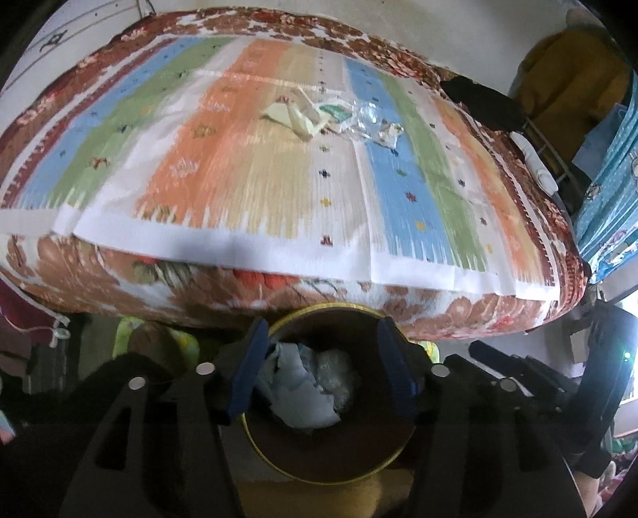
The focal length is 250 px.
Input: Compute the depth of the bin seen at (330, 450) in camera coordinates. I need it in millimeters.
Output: 313
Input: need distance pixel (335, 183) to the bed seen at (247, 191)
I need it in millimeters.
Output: 120
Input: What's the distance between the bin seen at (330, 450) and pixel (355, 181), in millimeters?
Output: 423
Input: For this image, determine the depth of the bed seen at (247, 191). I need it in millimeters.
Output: 275
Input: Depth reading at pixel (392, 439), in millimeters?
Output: 276
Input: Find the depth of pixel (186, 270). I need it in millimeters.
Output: 233
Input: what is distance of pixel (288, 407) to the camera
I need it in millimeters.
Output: 372
